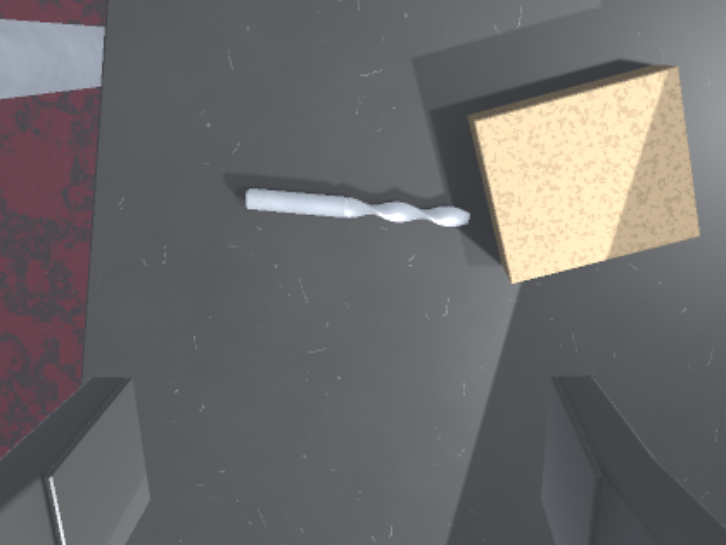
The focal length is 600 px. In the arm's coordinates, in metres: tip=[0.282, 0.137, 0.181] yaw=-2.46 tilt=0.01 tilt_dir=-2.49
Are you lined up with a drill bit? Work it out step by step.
Drill bit: pixel (350, 208)
Where the gripper would land: (379, 159)
Offset right in the image ~ -0.017 m
Offset up in the image ~ -0.027 m
Image right, in the arm's axes = (cos(yaw), sin(yaw)) = (cos(-2.46), sin(-2.46)) = (-0.777, -0.630)
Image up, in the arm's axes = (-sin(yaw), cos(yaw)) = (0.630, -0.777)
Move = offset right * image right + offset up * image up = -0.017 * (-0.777, -0.630) + (-0.027) * (0.630, -0.777) = (-0.004, 0.032) m
Target = tip + move = (0.282, 0.137) + (-0.004, 0.032) = (0.278, 0.169) m
Distance to move = sqrt((-0.004)**2 + 0.032**2) = 0.032 m
Lined up (within 0.02 m)? 0.032 >= 0.02, so no
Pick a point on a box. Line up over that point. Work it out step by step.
Box: pixel (588, 172)
Where the gripper would land: (379, 159)
Offset right in the image ~ 0.116 m
Offset up in the image ~ -0.001 m
Image right, in the arm's axes = (cos(yaw), sin(yaw)) = (cos(-2.46), sin(-2.46)) = (-0.777, -0.630)
Image up, in the arm's axes = (-sin(yaw), cos(yaw)) = (0.630, -0.777)
Move = offset right * image right + offset up * image up = 0.116 * (-0.777, -0.630) + (-0.001) * (0.630, -0.777) = (-0.091, -0.072) m
Target = tip + move = (0.282, 0.137) + (-0.091, -0.072) = (0.191, 0.065) m
Distance to move = sqrt((-0.091)**2 + (-0.072)**2) = 0.116 m
Lined up to begin with (within 0.02 m)? 0.116 >= 0.02, so no
